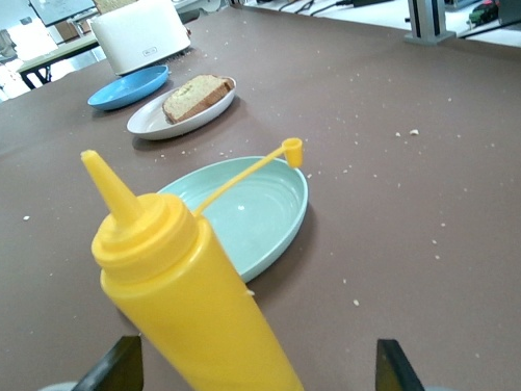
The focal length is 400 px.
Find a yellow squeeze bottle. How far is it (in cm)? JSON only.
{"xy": [170, 277], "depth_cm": 14.3}
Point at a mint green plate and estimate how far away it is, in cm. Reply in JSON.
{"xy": [256, 219], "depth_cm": 38.1}
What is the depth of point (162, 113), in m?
0.714
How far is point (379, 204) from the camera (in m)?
0.356
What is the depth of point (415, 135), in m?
0.428
